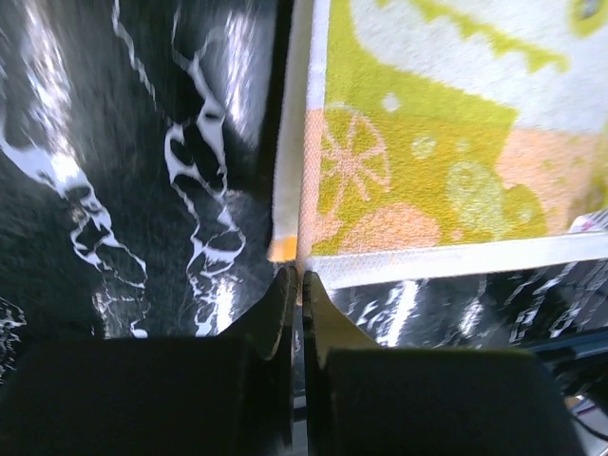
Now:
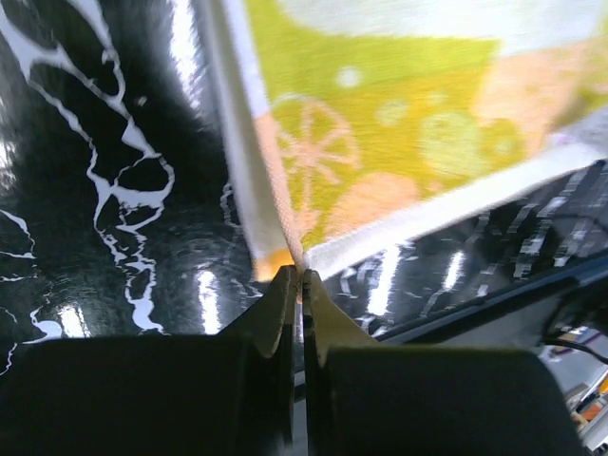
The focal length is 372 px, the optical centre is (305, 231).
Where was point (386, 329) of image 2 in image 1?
hidden
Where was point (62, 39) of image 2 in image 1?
[199, 160]
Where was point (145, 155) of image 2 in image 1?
[231, 228]
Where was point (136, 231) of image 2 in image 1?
[213, 276]
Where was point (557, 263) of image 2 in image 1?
[553, 335]
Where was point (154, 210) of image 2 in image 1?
[228, 263]
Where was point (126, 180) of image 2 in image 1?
[215, 242]
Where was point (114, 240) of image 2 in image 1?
[197, 281]
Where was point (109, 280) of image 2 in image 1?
[187, 307]
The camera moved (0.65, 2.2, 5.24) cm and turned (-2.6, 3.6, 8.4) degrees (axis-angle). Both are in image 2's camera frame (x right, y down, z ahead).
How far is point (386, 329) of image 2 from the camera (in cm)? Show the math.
In image 1: hidden, so can't triangulate
Depth by eye ≈ 25.6 cm
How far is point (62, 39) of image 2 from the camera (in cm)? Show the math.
In image 1: (199, 160)
Lens distortion: small
Corrected for the turn = (199, 160) rotated by (2.6, -3.6, -8.4) degrees = (161, 159)
Shift in y = 159 - 39 = 120 px
Pixels from centre = 159 - 231 = -72 px
Depth = (focal length * move down - pixels from centre * move ahead) / shift = (372 * 2.2 - (-72) * 5.24) / 120 = (818.4 - (-377.28)) / 120 = 1195.68 / 120 = 10.0 cm
